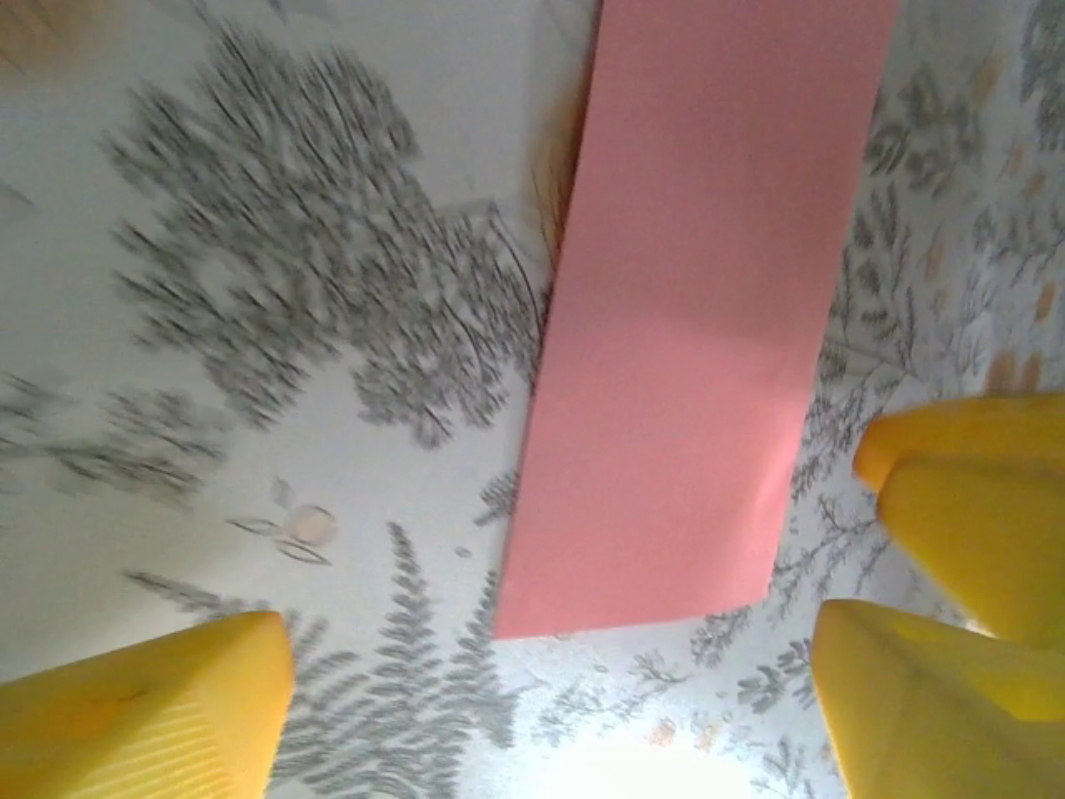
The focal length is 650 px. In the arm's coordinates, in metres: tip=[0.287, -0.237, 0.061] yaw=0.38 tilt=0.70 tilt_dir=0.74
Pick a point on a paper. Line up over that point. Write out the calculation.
Paper: at (729, 109)
Where the gripper would land: (410, 537)
Gap right in the image ≈ 0.088 m
Gap up in the image ≈ 0.088 m
Image right, in the arm's axes = (cos(yaw), sin(yaw)) = (cos(0.38), sin(0.38)) = (0.929, 0.371)
Image up, in the arm's axes = (-sin(yaw), cos(yaw)) = (-0.371, 0.929)
Move = gap right · image right + gap up · image up = 0.088 · (0.929, 0.371) + 0.088 · (-0.371, 0.929) = (0.049, 0.114) m
Target = tip + move = (0.287, -0.237) + (0.049, 0.114) = (0.336, -0.123) m
Length of the move = √(0.049² + 0.114²) = 0.124 m
Lined up to begin with (within 0.02 m)? 0.124 ≥ 0.02, so no
